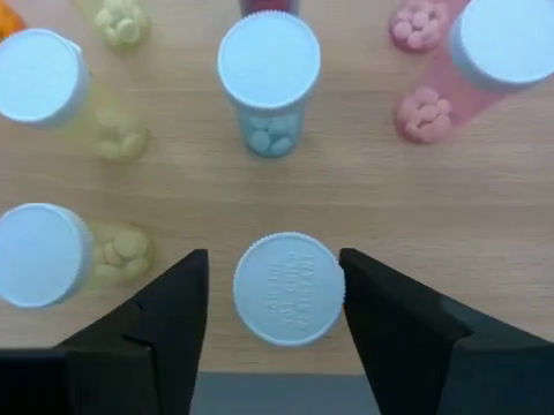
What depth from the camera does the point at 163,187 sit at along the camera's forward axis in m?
0.155

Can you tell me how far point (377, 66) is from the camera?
0.526ft

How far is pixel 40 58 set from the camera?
0.095 metres

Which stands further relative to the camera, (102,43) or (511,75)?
(102,43)

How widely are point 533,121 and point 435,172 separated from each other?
4.4 centimetres

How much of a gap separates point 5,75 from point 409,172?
0.141 m

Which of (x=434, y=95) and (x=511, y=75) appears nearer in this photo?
(x=511, y=75)

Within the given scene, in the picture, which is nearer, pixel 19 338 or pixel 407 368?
pixel 407 368

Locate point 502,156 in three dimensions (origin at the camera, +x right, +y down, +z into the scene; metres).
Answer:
(0.089, -0.020, 0.156)

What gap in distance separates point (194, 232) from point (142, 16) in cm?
9.5

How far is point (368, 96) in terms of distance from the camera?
0.159m

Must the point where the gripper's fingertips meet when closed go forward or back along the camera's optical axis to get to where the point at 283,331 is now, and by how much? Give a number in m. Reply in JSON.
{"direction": "back", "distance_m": 0.023}

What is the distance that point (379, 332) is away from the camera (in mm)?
88

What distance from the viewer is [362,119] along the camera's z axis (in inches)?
6.22

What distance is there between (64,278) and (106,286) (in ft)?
0.215

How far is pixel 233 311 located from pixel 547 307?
0.121m

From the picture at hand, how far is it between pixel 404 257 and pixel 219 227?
7.4 centimetres

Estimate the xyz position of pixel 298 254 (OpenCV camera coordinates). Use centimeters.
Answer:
(0.5, 1.1, 8.9)

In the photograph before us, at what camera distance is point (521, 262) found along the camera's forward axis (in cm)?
15.3

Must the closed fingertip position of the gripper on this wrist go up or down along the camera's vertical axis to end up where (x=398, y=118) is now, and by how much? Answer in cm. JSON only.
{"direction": "up", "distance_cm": 5.4}

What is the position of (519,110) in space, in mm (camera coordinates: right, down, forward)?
(97, -39, 158)

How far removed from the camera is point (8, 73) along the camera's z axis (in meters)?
0.095

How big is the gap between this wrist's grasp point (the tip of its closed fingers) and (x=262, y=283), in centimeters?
2.2

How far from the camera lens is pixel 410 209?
154mm

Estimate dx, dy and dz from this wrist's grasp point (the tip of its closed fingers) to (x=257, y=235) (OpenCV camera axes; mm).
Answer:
(-10, -7, 44)
